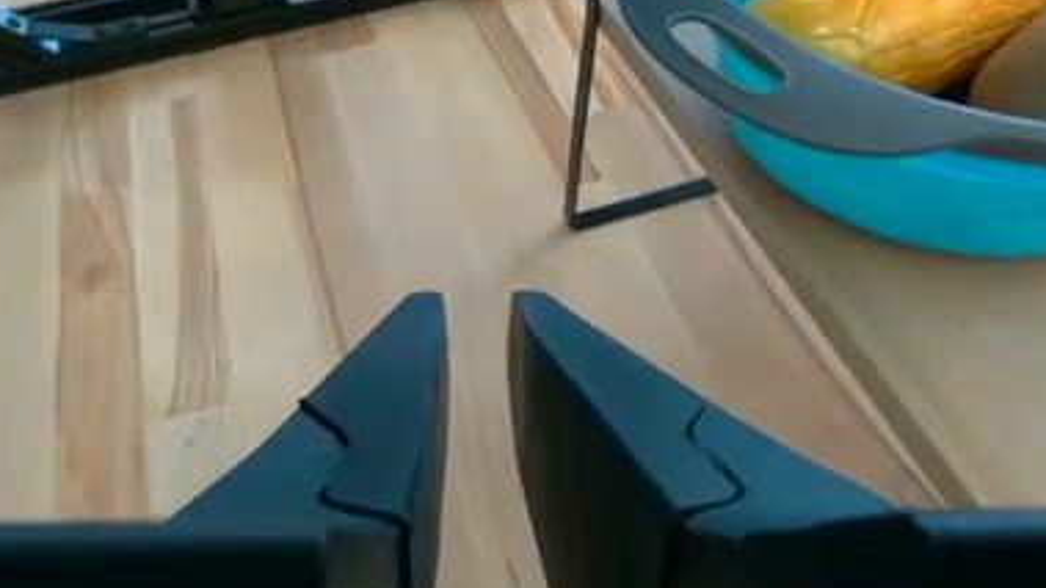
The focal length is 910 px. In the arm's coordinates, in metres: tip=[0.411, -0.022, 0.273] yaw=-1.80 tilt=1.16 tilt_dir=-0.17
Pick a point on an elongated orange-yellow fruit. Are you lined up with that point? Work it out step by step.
Elongated orange-yellow fruit: at (914, 9)
Spot straight below the gripper: below the picture
Gap right in the picture ≈ 0.138 m
Gap up in the picture ≈ 0.177 m
Picture right, in the arm's axes = (cos(yaw), sin(yaw)) = (cos(-1.80), sin(-1.80)) = (-0.227, -0.974)
Picture up, in the arm's axes = (-sin(yaw), cos(yaw)) = (0.974, -0.227)
Move = gap right × picture right + gap up × picture up = 0.138 × (-0.227, -0.974) + 0.177 × (0.974, -0.227) = (0.141, -0.175) m
Target = tip + move = (0.411, -0.022) + (0.141, -0.175) = (0.552, -0.197) m
Length of the move = √(0.141² + (-0.175)²) = 0.225 m
Lined up (within 0.02 m)? 0.225 ≥ 0.02, so no
